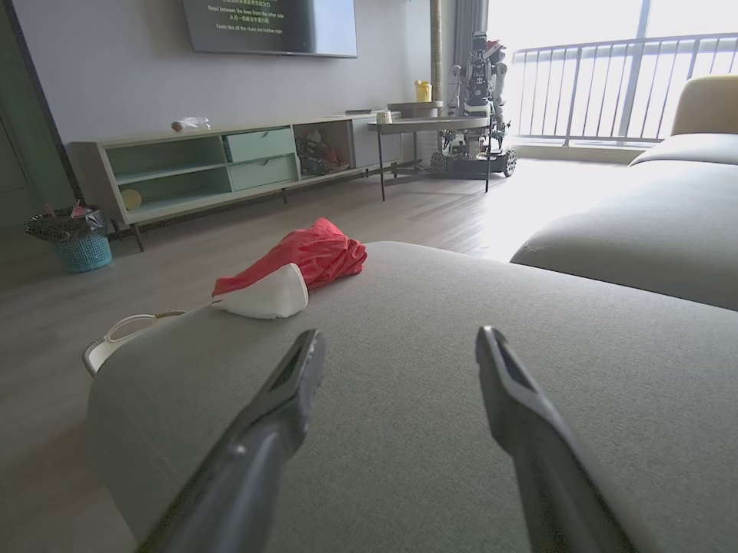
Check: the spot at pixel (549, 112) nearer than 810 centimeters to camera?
yes
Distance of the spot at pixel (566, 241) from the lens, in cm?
68.2 centimeters
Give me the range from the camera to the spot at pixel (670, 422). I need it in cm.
23.7 centimeters
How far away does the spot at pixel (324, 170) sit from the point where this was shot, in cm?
277.5 centimeters
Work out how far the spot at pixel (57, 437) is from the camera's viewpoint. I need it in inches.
32.1 inches
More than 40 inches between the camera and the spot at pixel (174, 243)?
yes
